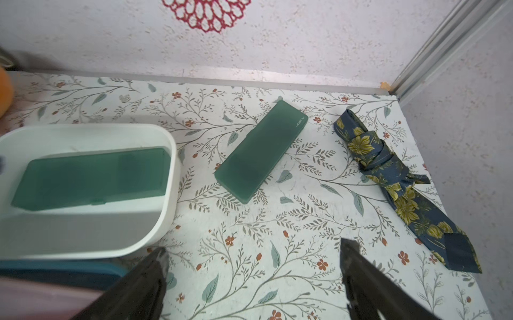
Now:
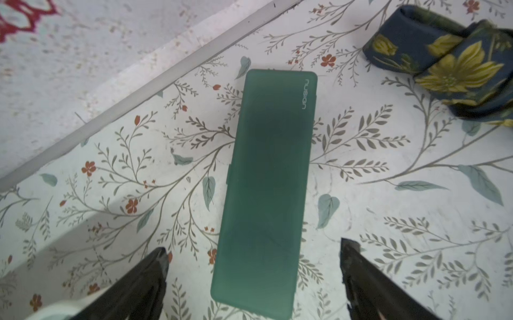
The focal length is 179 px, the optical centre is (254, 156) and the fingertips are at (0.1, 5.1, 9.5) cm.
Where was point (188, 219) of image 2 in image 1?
[215, 144]
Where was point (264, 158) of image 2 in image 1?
[268, 136]
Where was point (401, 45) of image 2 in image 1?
[345, 125]
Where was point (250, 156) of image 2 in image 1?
[262, 131]
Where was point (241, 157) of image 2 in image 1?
[256, 132]
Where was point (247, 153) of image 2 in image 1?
[260, 132]
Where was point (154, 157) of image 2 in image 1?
[213, 110]
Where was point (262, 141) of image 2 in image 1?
[271, 129]
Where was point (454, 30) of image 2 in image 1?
[363, 128]
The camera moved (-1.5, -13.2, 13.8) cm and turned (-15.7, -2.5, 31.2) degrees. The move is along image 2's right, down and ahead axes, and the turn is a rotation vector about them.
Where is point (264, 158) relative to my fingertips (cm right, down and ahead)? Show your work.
Match in image 1: (268, 136)
Lens distortion: small
Corrected for the turn = (268, 136) rotated by (15.7, 2.5, -31.2) degrees = (250, 79)
Parallax in y = 79 - 158 = -79 px
Pixels from centre = 79 - 156 = -77 px
Depth = (focal length * move down - pixels from centre * move ahead) / parallax = (179 * (-13.2) - (-77) * 13.8) / (-79) = (-2362.8 - (-1062.6)) / (-79) = -1300.2 / (-79) = 16.5 cm
Right of the camera = (x - centre x) * depth / focal length = (264 - 254) * 16.5 / 179 = 0.9 cm
Down from the camera = (y - centre y) * depth / focal length = (158 - 156) * 16.5 / 179 = 0.2 cm
From the fingertips = (right, down, depth) - fingertips = (0.9, 0.2, 16.5) - (0.1, 5.1, 9.5) = (0.8, -4.9, 7.0) cm
If I closed now, would that point be between the fingertips? no
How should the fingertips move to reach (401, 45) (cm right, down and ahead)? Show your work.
Match in image 1: (345, 125)
Lens distortion: small
Corrected for the turn = (345, 125) rotated by (15.7, 2.5, -31.2) degrees = (319, 17)
Parallax in x = 319 - 401 = -82 px
Pixels from centre = 319 - 254 = 65 px
Depth = (focal length * move right - pixels from centre * move ahead) / parallax = (179 * (-1.5) - 65 * 13.8) / (-82) = (-268.5 - 897) / (-82) = -1165.5 / (-82) = 14.2 cm
Right of the camera: about 11.7 cm
Down from the camera: about -8.3 cm
From the fingertips = (right, down, depth) - fingertips = (11.7, -8.3, 14.2) - (0.1, 5.1, 9.5) = (11.6, -13.4, 4.7) cm
If I closed now, would that point be between the fingertips? no
